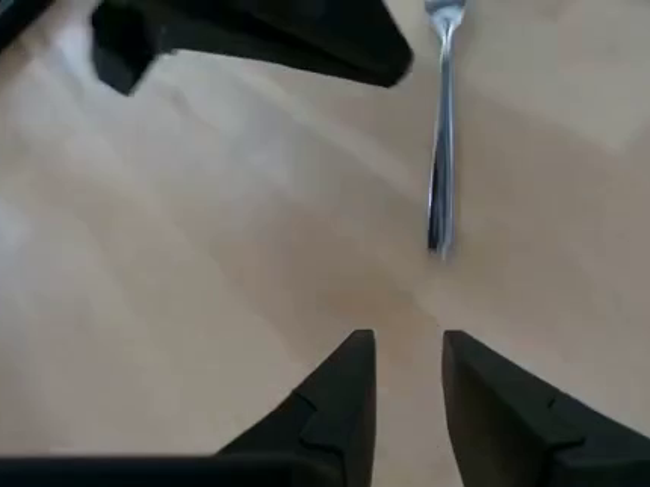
> Should the hand be moved left or right to match up with the silver fork?
right
> Advance the TCP 0.051 m along its approach direction: would it remain short of the silver fork?
yep
